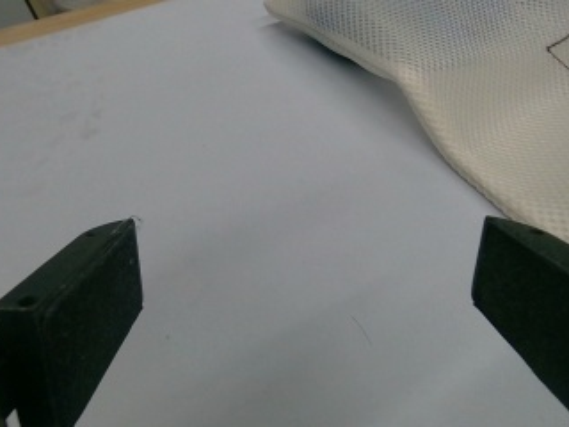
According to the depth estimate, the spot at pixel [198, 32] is 0.337 m from the camera.
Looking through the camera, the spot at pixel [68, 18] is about 0.393 m away.
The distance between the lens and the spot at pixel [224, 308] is 0.168 m.
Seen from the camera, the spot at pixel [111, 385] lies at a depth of 0.149 m.
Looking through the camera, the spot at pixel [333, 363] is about 0.151 m away.
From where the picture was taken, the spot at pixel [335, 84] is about 0.273 m away.
